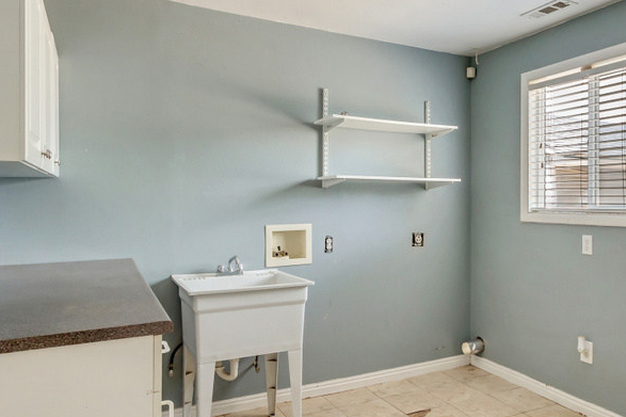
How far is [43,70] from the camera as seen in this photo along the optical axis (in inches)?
78.6

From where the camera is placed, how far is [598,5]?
2.54 meters

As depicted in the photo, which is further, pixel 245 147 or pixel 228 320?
pixel 245 147

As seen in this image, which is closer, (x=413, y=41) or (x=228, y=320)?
(x=228, y=320)

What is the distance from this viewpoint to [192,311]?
2539mm

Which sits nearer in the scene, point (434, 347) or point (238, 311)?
point (238, 311)

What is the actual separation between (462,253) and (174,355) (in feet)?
6.54

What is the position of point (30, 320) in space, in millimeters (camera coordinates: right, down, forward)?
(-677, 274, 1402)

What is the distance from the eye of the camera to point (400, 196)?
3.42m

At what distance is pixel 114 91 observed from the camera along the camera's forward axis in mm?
2835

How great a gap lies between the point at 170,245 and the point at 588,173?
2.34m

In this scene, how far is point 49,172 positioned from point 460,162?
2.50 meters

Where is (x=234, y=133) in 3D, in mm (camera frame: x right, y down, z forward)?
(-429, -431, 3055)

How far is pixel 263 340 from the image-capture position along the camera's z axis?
8.37ft

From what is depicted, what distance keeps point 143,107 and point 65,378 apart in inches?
74.5

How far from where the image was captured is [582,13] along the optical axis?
265 centimetres

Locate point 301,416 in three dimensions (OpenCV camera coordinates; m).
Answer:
(-0.04, 1.05, 2.67)

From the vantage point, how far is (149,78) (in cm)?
289

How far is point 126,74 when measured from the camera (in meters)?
2.85

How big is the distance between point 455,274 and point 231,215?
64.3 inches

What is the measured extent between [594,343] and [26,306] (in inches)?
102
